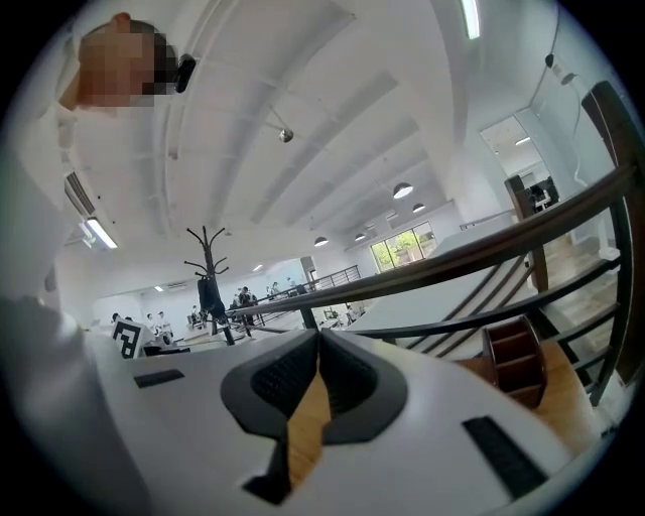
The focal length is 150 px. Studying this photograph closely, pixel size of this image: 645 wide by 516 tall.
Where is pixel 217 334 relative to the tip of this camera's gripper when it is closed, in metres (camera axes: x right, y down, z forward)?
(-1.686, 1.222, 1.890)

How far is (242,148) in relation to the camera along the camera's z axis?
2.38 m

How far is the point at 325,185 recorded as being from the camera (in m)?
4.48

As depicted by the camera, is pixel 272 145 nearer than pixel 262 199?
Yes

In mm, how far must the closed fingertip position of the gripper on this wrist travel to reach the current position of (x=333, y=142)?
3831

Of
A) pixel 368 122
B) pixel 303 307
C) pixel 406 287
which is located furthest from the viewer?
pixel 368 122

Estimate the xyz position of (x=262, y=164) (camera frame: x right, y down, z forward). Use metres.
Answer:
(-1.342, -2.024, 2.987)

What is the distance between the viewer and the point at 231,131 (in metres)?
1.94

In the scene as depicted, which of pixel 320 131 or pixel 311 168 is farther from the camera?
pixel 311 168

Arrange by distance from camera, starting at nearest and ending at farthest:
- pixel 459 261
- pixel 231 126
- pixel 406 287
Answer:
pixel 459 261
pixel 406 287
pixel 231 126

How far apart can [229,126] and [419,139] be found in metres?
4.49

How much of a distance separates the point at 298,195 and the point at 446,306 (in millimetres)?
4519

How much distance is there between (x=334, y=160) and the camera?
3.52 metres

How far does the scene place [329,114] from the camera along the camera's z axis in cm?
227.7

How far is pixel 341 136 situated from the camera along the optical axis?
9.279ft

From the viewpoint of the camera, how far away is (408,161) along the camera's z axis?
3990mm

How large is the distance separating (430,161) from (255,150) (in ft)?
16.75

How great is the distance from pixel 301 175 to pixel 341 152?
1.17m

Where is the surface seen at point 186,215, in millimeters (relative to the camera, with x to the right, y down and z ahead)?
(-3634, -1069, 3212)

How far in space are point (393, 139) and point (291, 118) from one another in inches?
101.44

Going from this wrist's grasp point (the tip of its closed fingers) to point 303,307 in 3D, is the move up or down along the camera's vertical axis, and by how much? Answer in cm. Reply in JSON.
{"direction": "down", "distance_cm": 25.1}

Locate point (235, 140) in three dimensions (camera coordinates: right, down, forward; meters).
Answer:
(-1.581, -2.079, 2.149)

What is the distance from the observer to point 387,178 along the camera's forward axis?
15.341 ft

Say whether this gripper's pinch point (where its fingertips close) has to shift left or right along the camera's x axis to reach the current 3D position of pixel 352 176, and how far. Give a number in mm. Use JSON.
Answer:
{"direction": "right", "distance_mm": 887}

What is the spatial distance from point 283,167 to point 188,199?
2.43 m

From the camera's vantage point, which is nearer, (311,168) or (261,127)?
(261,127)

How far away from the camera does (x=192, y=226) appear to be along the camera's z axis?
12.296 ft
